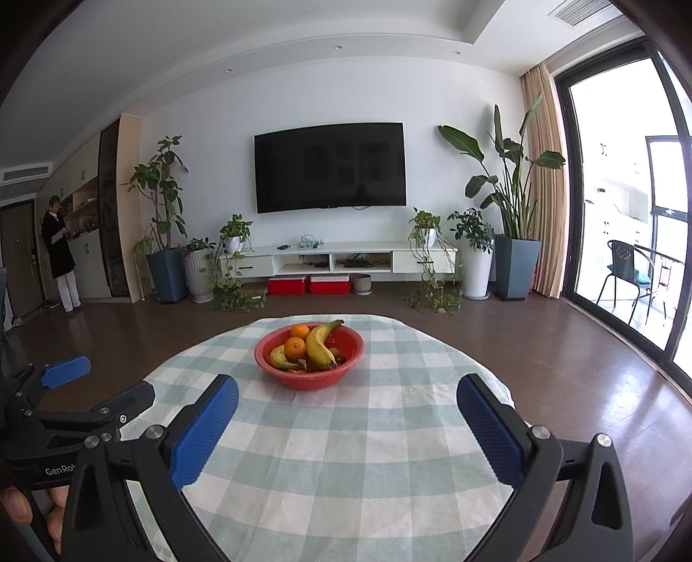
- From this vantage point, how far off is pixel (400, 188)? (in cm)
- 212.0 centimetres
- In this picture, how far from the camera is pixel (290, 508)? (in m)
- 0.213 metres
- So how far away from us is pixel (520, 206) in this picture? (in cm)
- 182.9 centimetres
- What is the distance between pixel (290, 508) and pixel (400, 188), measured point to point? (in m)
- 2.307 metres
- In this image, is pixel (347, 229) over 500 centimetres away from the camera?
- No
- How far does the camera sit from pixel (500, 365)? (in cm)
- 124.7 centimetres
